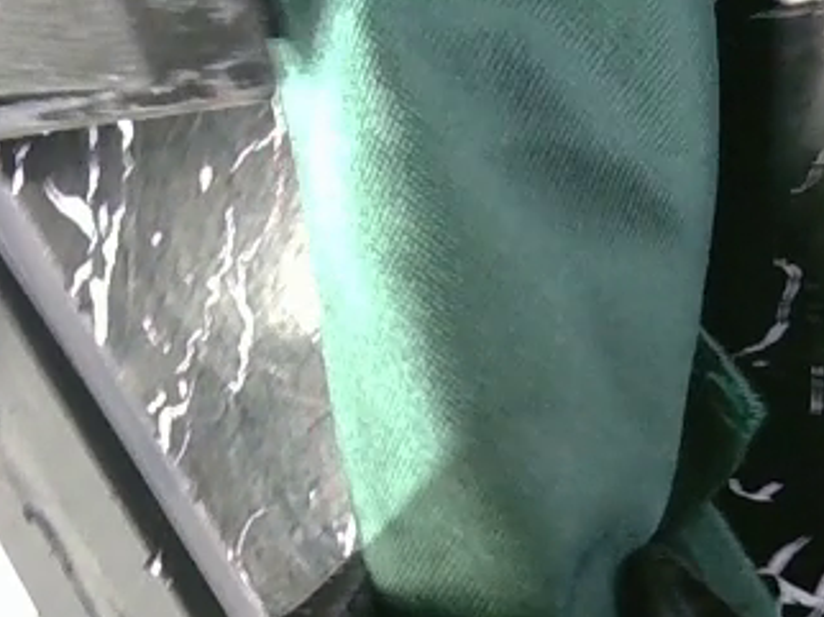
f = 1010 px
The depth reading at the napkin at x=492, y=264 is 4.1 inches.
